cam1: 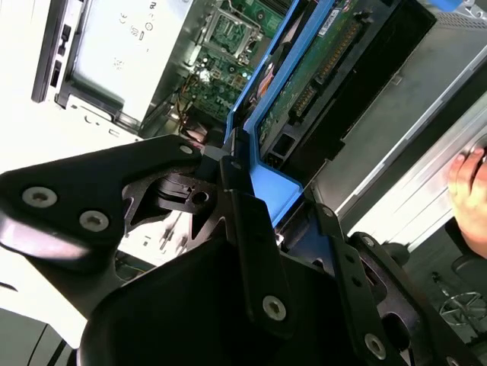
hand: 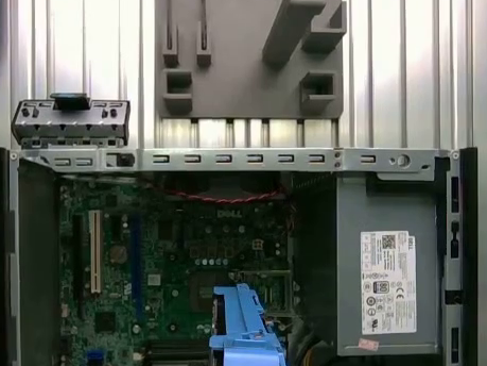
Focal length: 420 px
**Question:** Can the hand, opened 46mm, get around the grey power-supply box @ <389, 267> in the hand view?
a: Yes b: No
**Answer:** b

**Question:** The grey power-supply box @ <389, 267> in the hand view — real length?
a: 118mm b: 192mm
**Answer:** a

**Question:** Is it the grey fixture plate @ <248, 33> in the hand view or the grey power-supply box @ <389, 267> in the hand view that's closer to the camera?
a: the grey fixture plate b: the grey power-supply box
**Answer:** b

